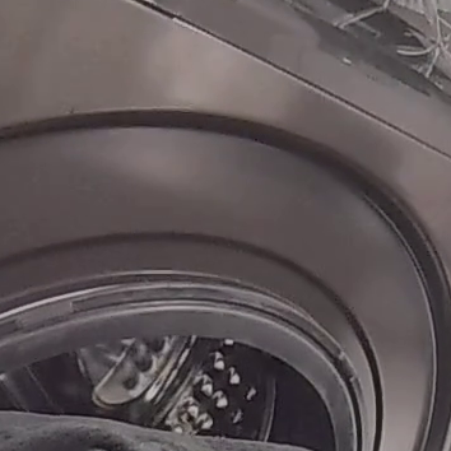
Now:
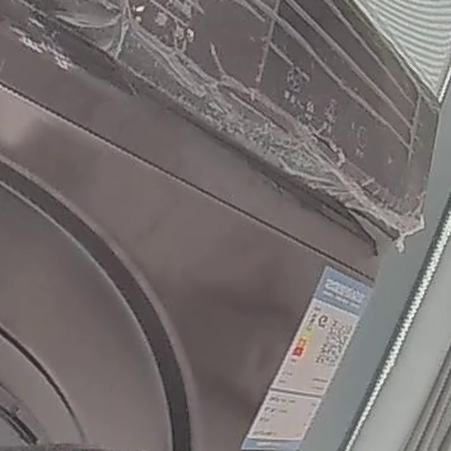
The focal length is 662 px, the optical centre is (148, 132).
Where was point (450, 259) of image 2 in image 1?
out of view
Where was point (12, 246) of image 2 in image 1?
[346, 230]
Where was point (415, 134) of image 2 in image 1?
out of view
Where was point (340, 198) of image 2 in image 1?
out of view
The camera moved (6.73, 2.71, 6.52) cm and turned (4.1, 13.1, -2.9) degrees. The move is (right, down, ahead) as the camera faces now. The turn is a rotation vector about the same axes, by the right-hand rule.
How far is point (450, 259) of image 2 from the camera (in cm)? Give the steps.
In image 1: out of view, so can't triangulate
Depth by eye ≈ 189.1 cm
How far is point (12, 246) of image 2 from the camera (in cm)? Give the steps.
In image 1: (346, 230)
Lens distortion: too large to triangulate
Depth by eye ≈ 23.2 cm
